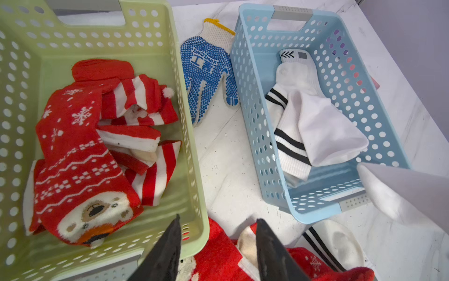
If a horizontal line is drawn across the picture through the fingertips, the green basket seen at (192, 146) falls above it.
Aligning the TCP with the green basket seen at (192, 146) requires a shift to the left.
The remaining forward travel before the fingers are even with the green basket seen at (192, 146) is 0.09 metres.
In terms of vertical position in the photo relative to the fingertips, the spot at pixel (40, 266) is further down.
